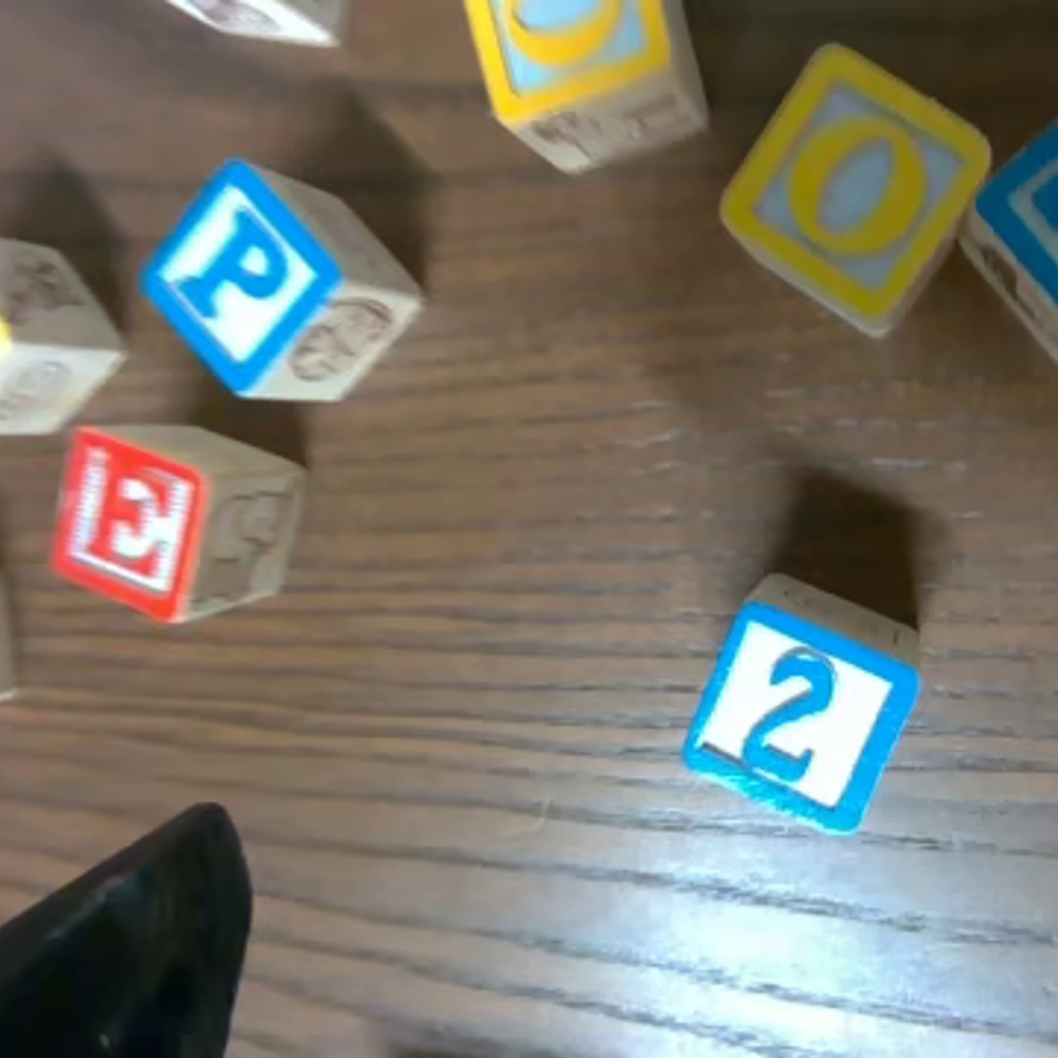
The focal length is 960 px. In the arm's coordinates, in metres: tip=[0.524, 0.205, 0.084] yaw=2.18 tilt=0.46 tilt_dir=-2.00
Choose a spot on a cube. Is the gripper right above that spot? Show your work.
Cube: pixel (809, 695)
Spot straight below the gripper: (750, 735)
Offset right in the image ≈ 0.009 m
Offset up in the image ≈ 0.007 m
Image right, in the arm's axes = (cos(yaw), sin(yaw)) = (cos(2.18), sin(2.18)) = (-0.572, 0.820)
Image up, in the arm's axes = (-sin(yaw), cos(yaw)) = (-0.820, -0.572)
Move = offset right × image right + offset up × image up = 0.009 × (-0.572, 0.820) + 0.007 × (-0.820, -0.572) = (-0.011, 0.003) m
New position = tip + move = (0.524, 0.205) + (-0.011, 0.003) = (0.513, 0.208) m
Distance to move = √((-0.011)² + 0.003²) = 0.011 m
Lined up (within 0.02 m)? 0.011 < 0.02, so yes
